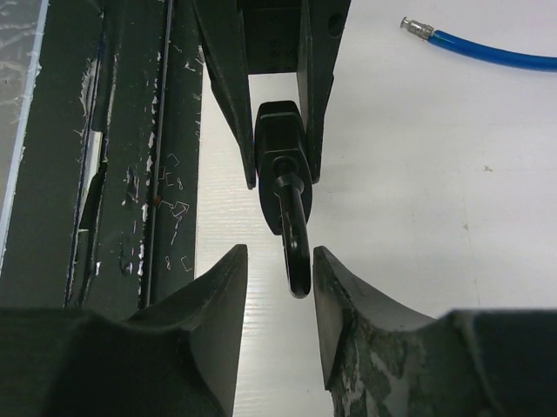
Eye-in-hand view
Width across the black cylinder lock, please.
Around 2.5 cm.
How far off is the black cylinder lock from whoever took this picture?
Around 15.1 cm.
